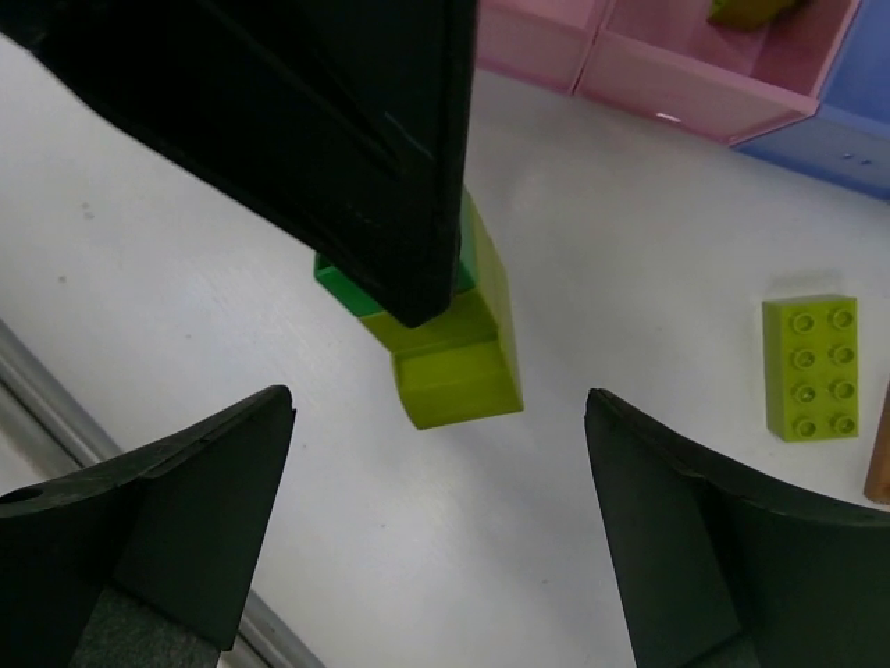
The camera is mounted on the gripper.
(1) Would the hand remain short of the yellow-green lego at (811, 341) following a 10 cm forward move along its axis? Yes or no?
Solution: no
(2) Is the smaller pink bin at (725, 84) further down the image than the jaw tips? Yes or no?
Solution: No.
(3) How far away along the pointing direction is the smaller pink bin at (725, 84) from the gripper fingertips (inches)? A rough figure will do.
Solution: Close to 4 in.
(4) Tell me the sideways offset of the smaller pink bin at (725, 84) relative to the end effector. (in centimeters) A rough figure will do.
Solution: Should be 9 cm right.
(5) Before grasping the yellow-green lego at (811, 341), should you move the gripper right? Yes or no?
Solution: yes
